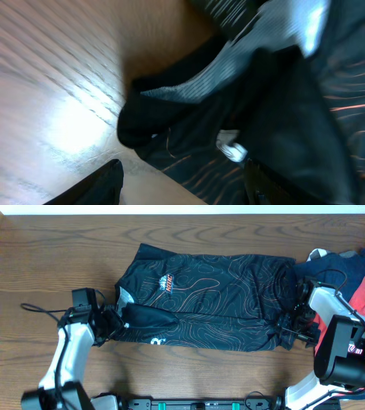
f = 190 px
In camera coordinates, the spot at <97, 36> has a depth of 11.2 cm.
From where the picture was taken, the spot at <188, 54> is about 12.5 cm away.
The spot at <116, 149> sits 13.6 cm from the camera.
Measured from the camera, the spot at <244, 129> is 13.6 cm away.
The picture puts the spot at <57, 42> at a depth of 10.9 cm.
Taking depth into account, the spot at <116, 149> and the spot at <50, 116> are 4.8 cm apart.
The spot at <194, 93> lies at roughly 13.0 cm from the camera.
